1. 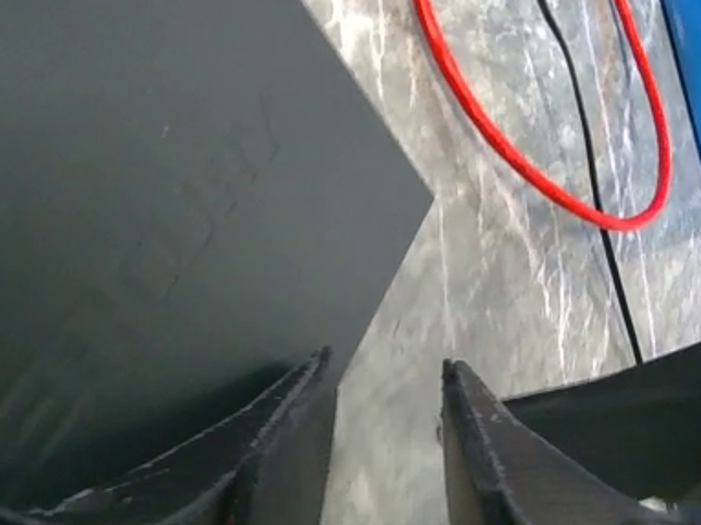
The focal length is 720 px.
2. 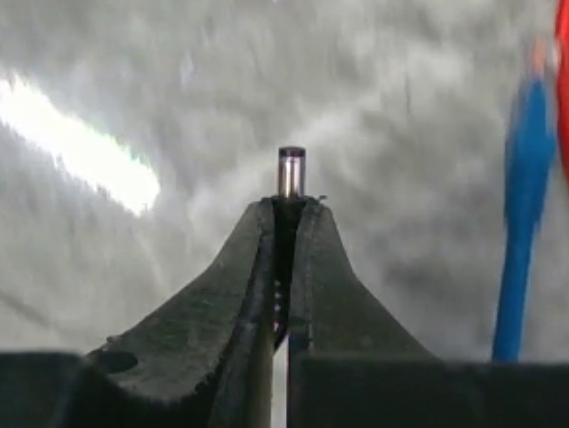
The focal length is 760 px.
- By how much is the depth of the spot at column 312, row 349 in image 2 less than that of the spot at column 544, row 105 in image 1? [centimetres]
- 23.0cm
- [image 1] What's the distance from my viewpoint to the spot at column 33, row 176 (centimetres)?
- 11.6cm
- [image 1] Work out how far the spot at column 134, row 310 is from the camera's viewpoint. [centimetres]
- 12.6cm
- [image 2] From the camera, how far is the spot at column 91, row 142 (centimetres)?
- 19.3cm
